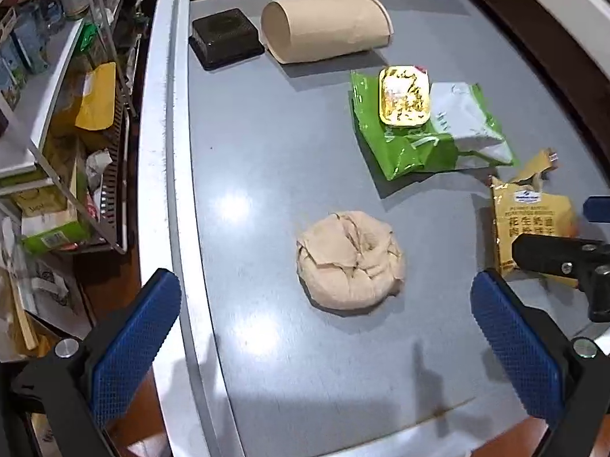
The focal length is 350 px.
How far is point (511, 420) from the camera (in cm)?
14.2
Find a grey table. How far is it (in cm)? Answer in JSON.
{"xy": [269, 160], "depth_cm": 22.3}
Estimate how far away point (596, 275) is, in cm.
9.0
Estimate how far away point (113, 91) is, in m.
0.70
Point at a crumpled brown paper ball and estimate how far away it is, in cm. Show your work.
Location: (352, 261)
Opposite edges: (303, 286), (395, 238)
Span in pixels = sqrt((395 - 303)^2 + (286 - 238)^2) = 104 px
Physical span ≈ 5.3 cm
Depth = focal length * physical span / span in pixels = 350 * 5.3 / 104 = 17.8 cm
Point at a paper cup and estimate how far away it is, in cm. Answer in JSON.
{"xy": [327, 24], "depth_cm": 24.5}
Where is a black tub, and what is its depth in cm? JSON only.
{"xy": [227, 37], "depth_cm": 25.4}
